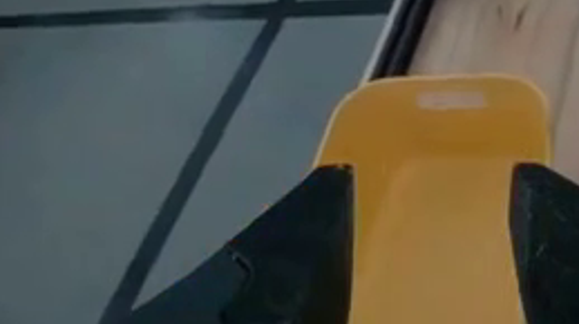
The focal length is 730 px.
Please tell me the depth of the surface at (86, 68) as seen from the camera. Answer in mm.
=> Approximately 2488 mm.
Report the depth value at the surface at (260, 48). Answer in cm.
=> 211.9 cm, roughly.
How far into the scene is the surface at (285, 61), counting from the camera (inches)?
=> Roughly 79.9 in from the viewpoint.
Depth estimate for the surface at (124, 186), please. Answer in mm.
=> About 2026 mm from the camera.
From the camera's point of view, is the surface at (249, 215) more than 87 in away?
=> No.
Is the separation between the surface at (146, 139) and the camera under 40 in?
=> No.
